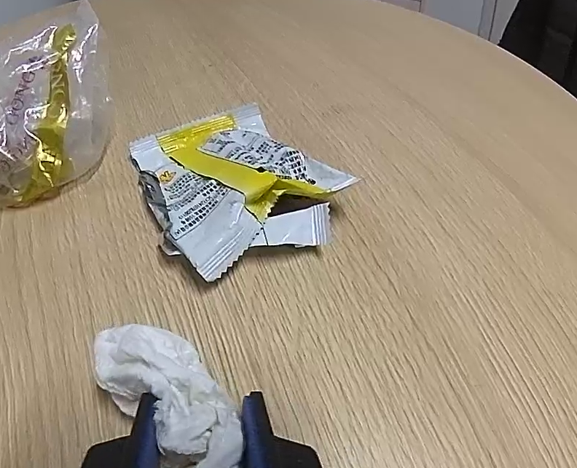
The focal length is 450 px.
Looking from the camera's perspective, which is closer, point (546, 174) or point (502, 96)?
point (546, 174)

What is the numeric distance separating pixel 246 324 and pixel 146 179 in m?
0.098

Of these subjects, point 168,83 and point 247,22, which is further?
point 247,22

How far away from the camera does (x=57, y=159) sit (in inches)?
7.57

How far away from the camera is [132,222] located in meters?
0.186

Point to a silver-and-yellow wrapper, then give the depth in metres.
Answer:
[237,188], 0.171 metres

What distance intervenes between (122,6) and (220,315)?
1.729 feet

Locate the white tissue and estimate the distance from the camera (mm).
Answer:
[186,399], 111 mm

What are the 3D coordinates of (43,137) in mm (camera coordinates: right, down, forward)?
(-112, -49, 186)

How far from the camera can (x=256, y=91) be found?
0.289 metres

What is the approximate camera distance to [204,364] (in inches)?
5.33

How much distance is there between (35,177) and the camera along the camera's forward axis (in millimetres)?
189

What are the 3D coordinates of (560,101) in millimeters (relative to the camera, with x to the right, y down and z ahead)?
(257, -131, 352)

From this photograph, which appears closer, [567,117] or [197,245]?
[197,245]

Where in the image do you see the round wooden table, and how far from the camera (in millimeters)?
(449,276), 172 millimeters

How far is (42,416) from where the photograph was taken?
115mm

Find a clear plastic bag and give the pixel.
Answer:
(22, 123)

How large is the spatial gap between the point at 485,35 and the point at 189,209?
241.5cm

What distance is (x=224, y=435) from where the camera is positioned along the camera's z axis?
0.102 metres

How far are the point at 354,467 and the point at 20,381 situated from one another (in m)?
0.111

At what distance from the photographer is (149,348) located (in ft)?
0.405
